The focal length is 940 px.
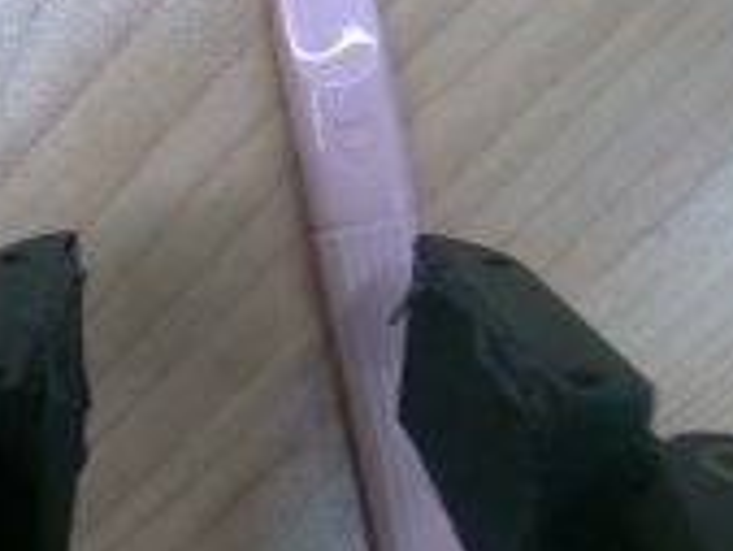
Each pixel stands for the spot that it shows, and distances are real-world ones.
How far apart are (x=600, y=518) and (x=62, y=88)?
78mm

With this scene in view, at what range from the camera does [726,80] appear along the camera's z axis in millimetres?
134

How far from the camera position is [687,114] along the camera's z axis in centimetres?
13.4

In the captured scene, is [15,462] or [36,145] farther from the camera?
[36,145]

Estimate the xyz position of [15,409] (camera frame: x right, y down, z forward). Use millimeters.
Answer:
(-27, 10, 69)

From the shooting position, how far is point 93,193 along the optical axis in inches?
4.56

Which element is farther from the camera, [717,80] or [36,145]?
[717,80]

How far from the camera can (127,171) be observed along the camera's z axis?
11.6 cm

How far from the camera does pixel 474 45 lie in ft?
0.411

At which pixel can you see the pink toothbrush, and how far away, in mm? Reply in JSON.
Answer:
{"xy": [362, 271], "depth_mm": 124}

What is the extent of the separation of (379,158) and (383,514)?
49 mm

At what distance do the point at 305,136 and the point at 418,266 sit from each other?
2.9cm

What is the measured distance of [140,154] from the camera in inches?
4.59

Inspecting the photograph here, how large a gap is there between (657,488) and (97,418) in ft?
0.239

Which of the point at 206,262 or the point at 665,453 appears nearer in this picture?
the point at 665,453

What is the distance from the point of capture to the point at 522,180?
0.130m

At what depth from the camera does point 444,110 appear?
0.126 meters

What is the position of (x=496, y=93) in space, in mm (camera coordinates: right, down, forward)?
(16, -23, 127)
